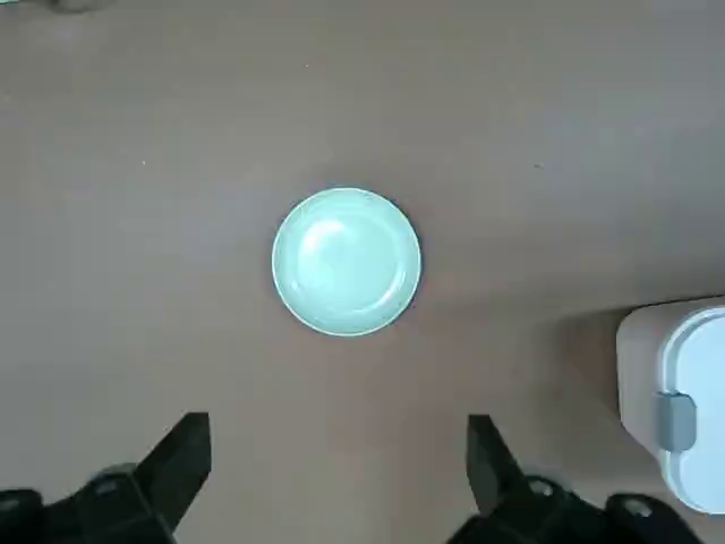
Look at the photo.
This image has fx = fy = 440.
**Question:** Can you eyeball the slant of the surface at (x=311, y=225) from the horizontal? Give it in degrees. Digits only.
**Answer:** 10

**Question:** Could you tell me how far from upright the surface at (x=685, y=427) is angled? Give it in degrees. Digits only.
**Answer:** 89

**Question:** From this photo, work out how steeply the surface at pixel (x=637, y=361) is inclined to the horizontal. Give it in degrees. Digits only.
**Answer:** 80

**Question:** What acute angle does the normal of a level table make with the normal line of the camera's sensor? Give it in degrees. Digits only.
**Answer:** 6

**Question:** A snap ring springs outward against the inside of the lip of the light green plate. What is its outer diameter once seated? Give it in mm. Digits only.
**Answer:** 180

